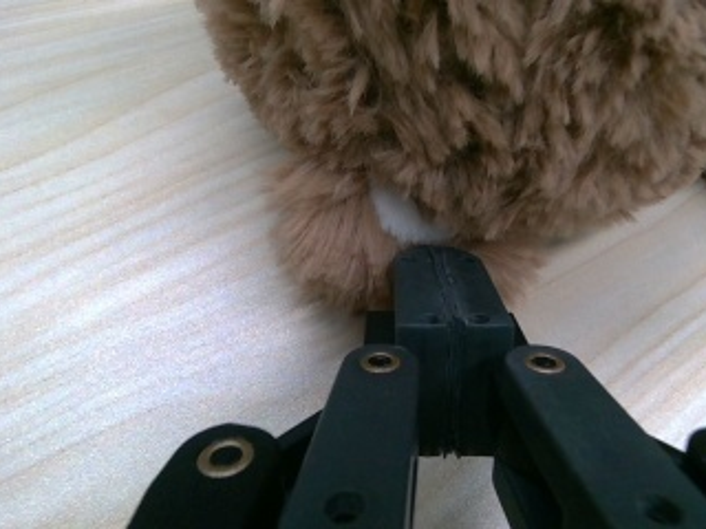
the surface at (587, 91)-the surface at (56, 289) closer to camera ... the surface at (587, 91)
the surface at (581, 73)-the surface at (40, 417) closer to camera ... the surface at (581, 73)
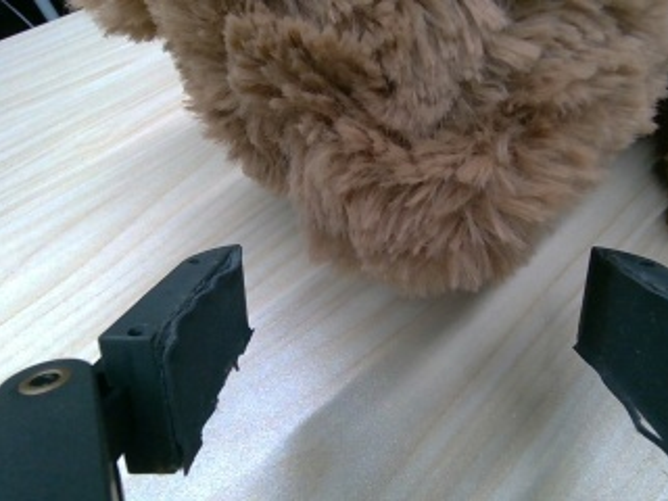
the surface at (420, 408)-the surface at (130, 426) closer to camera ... the surface at (130, 426)
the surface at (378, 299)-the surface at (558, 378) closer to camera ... the surface at (558, 378)
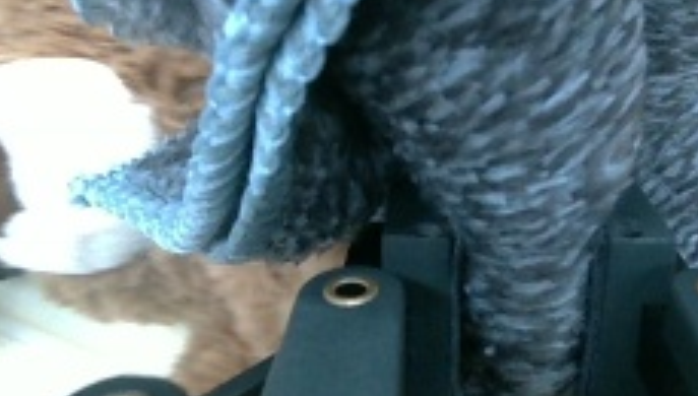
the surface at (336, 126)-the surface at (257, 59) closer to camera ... the surface at (257, 59)
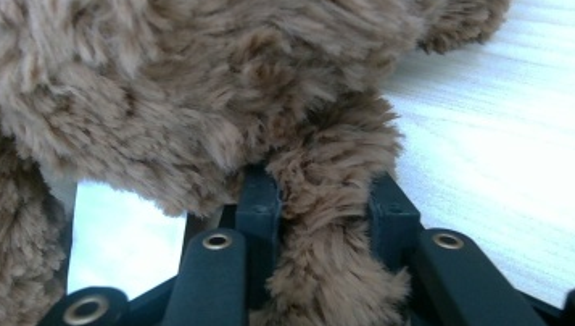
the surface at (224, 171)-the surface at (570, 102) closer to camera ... the surface at (224, 171)
